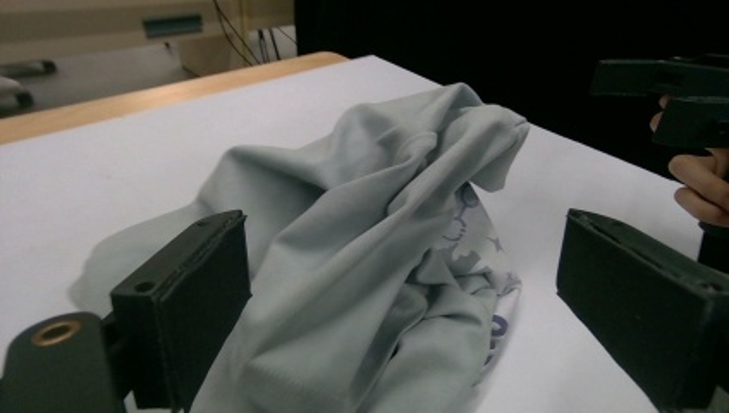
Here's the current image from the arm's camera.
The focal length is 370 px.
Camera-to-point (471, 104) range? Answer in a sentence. The camera is 20.1cm from point (471, 104).
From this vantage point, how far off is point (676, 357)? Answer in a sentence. The depth is 6.3cm.
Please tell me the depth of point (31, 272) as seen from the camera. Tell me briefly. Looks like 23.4cm.
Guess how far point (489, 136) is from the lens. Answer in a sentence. The depth is 16.9cm.
